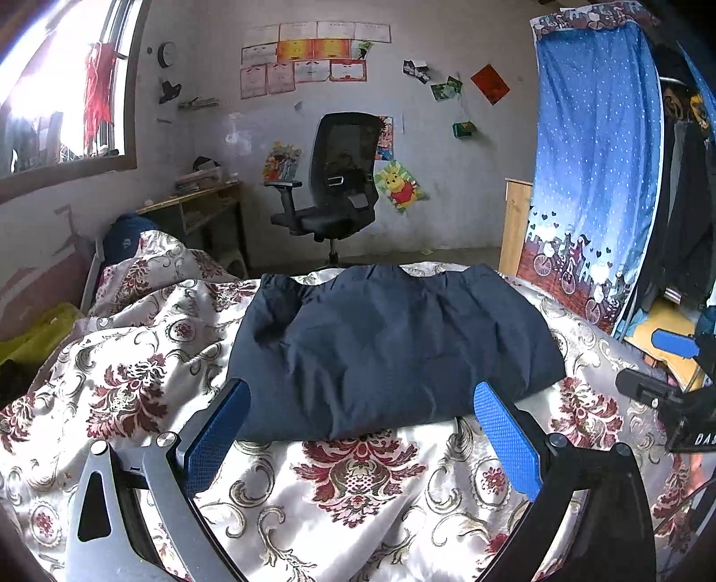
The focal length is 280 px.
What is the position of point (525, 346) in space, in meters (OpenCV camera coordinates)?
(0.262, 0.071, 0.375)

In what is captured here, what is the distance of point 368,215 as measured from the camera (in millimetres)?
1318

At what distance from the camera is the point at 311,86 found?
1556 mm

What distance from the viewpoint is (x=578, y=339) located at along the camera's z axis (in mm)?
403

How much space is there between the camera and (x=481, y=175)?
208.5cm

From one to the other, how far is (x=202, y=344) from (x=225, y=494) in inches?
12.47

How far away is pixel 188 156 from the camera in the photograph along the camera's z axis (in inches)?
59.82

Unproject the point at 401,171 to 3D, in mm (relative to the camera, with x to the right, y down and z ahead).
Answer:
(329, -1040, 1996)

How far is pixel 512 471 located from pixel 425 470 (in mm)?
268

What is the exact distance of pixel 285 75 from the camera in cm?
147.0

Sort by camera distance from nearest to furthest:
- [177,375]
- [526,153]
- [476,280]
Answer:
[177,375]
[476,280]
[526,153]

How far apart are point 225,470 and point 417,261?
2023 mm

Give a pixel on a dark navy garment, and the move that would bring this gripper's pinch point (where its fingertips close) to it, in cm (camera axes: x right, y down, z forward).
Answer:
(384,349), offset (3.2, 2.5, 21.3)

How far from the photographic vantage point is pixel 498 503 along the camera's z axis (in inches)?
8.93

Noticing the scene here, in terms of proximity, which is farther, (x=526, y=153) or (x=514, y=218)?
(x=526, y=153)

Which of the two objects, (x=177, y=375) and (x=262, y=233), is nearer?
(x=177, y=375)

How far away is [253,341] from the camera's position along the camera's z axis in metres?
0.34

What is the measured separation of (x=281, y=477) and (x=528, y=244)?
1.32 metres

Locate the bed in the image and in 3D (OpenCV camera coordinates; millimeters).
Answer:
[358, 483], at (-2, 220, 280)
